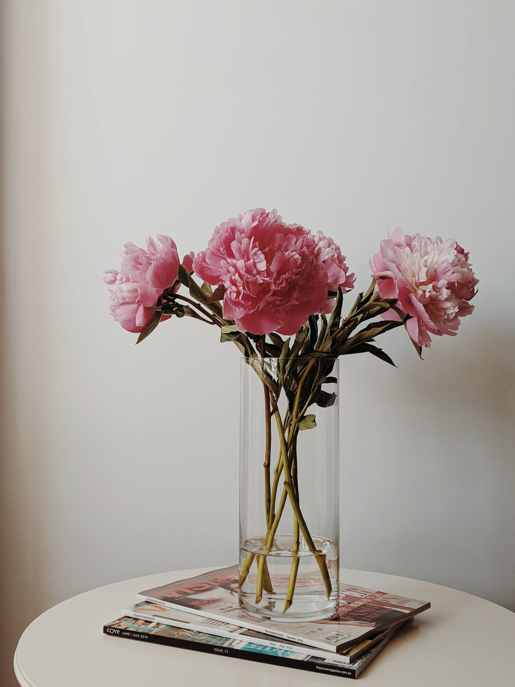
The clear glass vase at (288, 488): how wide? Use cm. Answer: 10.7 centimeters
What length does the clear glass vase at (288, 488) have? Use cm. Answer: 28.7 centimeters
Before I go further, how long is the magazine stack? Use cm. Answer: 34.0 centimeters
